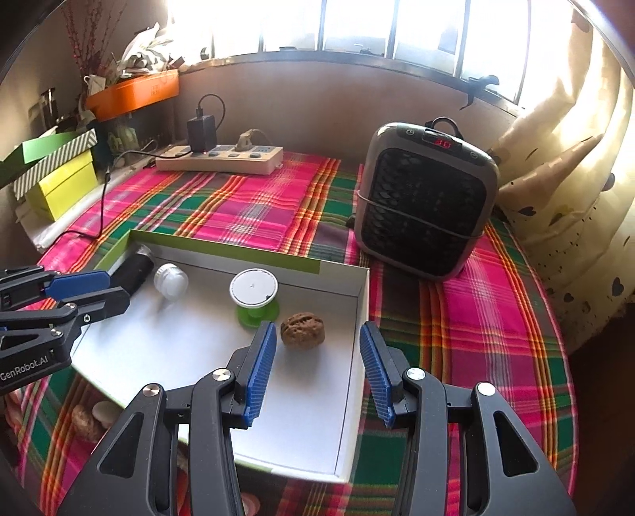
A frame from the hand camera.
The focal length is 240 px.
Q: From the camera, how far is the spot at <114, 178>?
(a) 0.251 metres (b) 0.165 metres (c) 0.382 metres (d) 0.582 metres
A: c
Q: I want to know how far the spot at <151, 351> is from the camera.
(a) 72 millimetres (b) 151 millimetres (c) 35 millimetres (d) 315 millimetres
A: b
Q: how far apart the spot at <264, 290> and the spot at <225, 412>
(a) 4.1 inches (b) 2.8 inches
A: a
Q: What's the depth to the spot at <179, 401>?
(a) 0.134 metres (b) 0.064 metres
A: b
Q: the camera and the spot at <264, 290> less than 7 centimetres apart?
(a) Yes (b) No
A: b
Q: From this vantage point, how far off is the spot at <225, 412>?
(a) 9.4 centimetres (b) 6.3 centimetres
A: b
